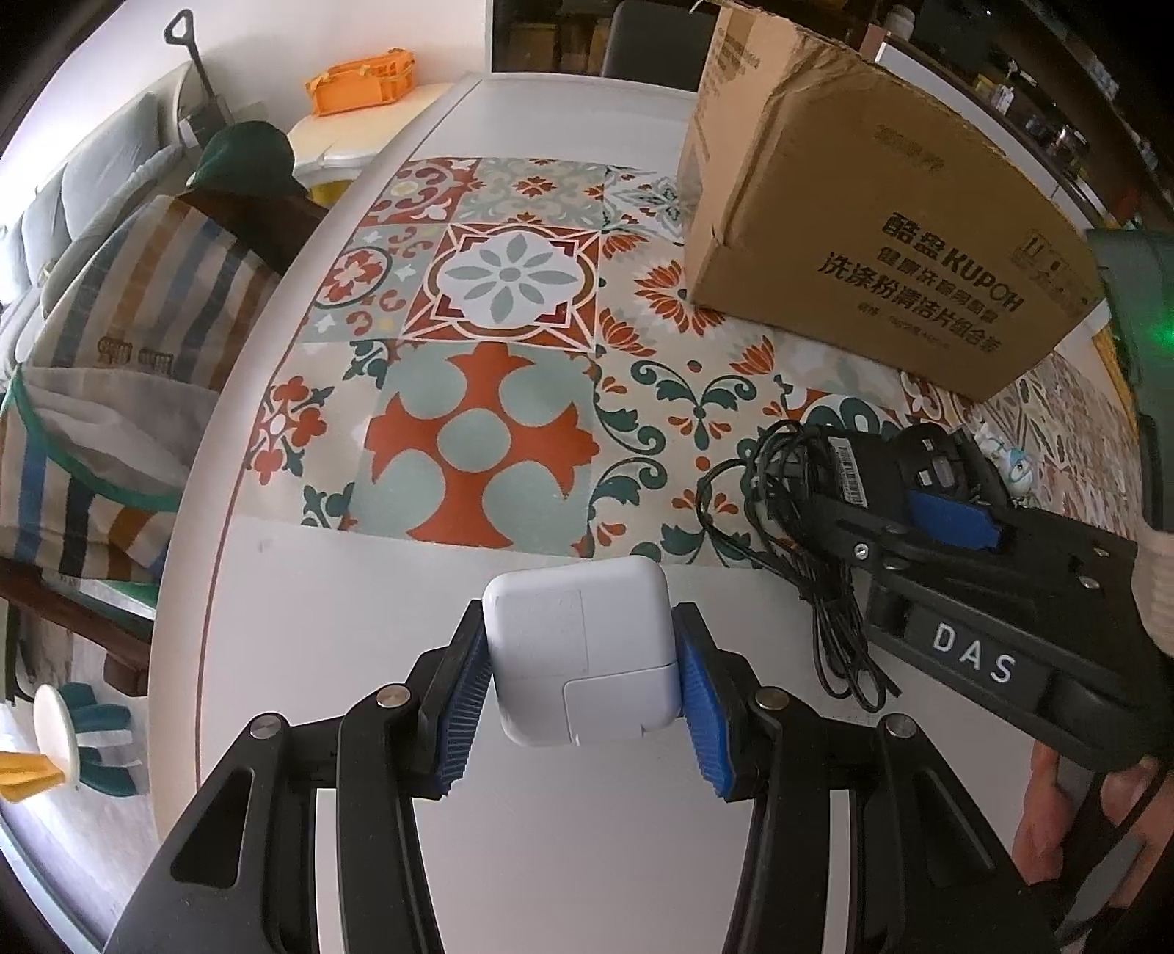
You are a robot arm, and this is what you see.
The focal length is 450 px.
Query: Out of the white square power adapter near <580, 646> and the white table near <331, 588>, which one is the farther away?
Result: The white table.
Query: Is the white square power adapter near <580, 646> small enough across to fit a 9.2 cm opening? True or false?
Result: True.
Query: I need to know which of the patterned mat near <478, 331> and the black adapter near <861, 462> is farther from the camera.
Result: The patterned mat.
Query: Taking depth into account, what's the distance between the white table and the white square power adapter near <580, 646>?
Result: 10.3 cm.
